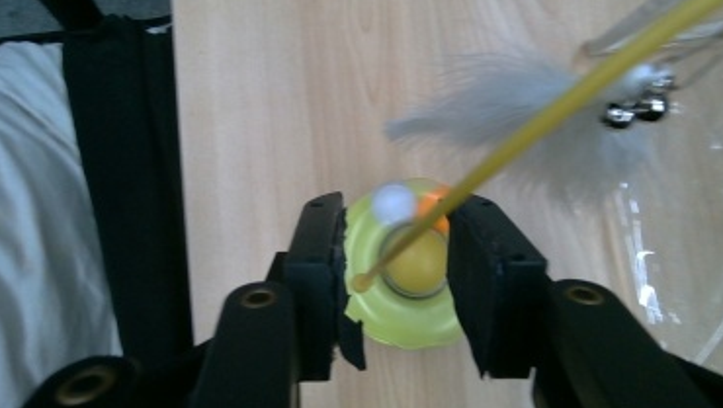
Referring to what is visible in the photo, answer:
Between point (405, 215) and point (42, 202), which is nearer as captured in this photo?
point (405, 215)

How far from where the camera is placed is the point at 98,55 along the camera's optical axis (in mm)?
326

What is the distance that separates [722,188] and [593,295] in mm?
281

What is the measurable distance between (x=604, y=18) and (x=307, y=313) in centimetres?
30.5

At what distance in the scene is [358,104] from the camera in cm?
27.2

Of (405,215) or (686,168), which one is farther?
(686,168)

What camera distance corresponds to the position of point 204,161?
266 millimetres

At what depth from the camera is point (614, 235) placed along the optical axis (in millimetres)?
268

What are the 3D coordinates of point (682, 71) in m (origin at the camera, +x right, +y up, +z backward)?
(0.215, 0.089, -0.279)

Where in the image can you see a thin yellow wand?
(577, 90)

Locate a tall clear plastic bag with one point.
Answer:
[722,205]

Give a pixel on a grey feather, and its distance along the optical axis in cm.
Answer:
(499, 98), 27.5 cm

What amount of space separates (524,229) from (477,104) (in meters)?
0.085

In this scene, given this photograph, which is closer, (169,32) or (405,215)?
(405,215)

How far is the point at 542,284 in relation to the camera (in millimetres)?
74

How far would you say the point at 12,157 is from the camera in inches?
10.64

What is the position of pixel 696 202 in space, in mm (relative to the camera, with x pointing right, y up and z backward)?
(216, 1, -271)

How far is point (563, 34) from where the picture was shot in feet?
0.919

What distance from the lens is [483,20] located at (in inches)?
11.01

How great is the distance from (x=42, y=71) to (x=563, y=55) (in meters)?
0.376
